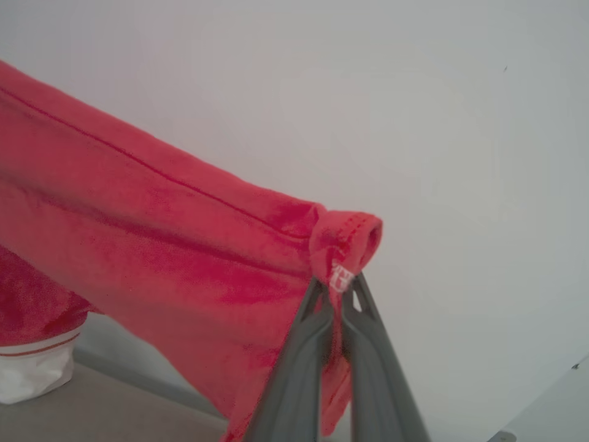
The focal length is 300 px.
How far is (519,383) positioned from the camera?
35.9 cm

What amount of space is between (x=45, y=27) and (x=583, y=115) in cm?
48.2

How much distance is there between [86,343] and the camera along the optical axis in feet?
1.540

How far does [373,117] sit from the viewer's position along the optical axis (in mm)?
254

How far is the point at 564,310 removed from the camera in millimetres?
290

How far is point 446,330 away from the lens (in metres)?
0.335

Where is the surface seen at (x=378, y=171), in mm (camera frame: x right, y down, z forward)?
(73, -43, 257)

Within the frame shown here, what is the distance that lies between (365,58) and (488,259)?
227 mm

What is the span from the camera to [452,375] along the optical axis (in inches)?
14.61

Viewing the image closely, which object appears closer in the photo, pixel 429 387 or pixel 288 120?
pixel 288 120

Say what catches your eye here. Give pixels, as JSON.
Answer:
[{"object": "pale wall", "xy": [521, 153]}, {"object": "garment", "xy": [122, 215]}]

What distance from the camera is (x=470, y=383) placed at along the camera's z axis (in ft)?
1.218

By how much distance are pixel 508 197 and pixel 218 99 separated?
0.862 feet

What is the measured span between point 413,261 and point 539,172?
137 millimetres

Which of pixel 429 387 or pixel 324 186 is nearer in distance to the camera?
pixel 324 186

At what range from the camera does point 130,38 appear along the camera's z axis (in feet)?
0.871

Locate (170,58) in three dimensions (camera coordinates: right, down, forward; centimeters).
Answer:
(-10.4, -13.8, 26.6)
